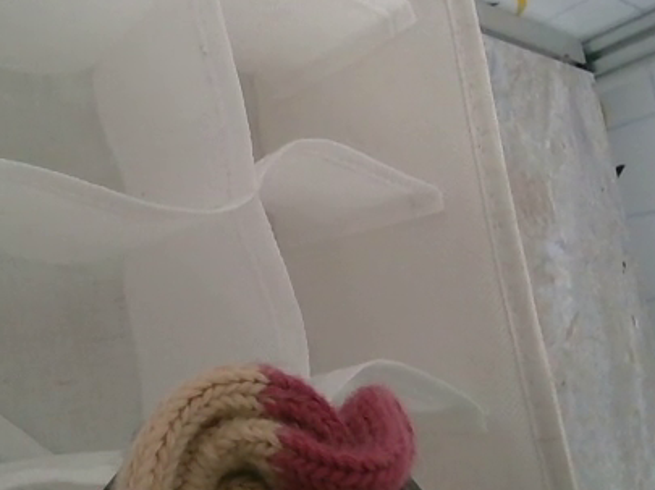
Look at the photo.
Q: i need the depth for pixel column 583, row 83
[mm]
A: 542 millimetres
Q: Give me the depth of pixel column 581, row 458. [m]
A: 0.413 metres
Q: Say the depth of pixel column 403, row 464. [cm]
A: 6.9 centimetres
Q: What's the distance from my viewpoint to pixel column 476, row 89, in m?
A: 0.199 metres
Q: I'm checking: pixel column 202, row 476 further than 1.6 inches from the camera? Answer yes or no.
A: yes
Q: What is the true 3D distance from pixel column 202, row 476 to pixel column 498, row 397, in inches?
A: 5.7 inches
